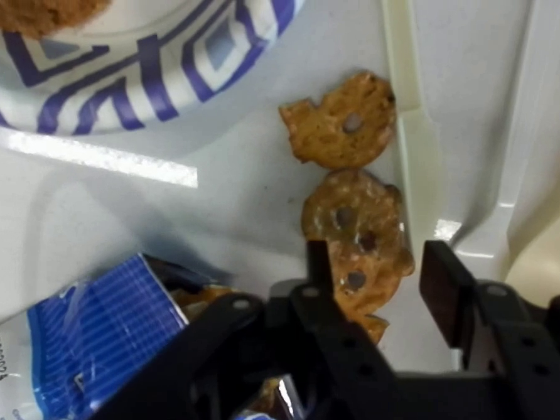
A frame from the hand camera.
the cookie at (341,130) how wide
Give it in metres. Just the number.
0.040
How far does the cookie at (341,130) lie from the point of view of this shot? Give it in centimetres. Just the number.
17.0
